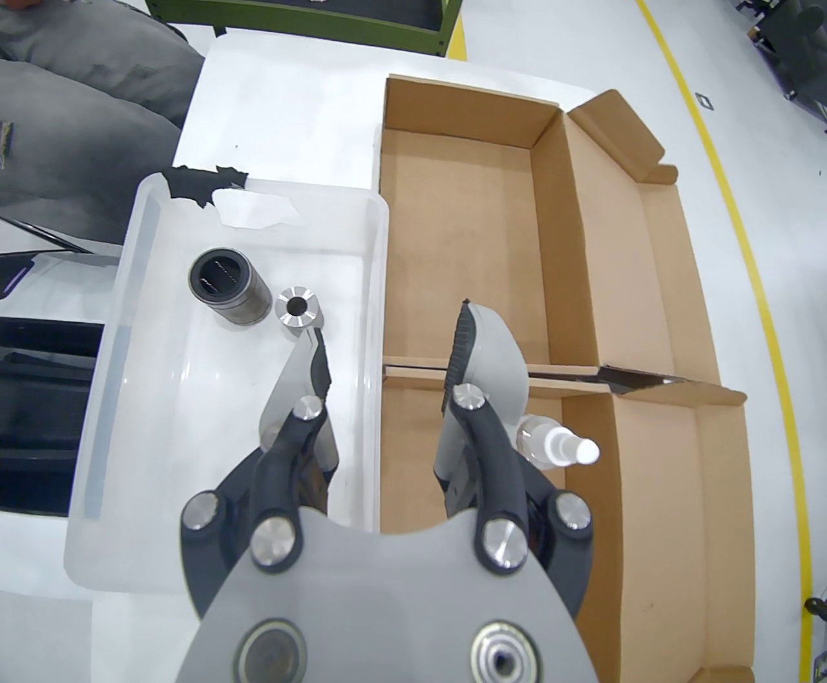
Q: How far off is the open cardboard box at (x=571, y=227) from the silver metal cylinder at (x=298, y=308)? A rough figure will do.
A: 301 mm.
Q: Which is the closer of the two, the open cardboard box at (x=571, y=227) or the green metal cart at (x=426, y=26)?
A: The open cardboard box.
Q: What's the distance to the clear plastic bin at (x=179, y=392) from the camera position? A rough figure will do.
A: 290 mm.
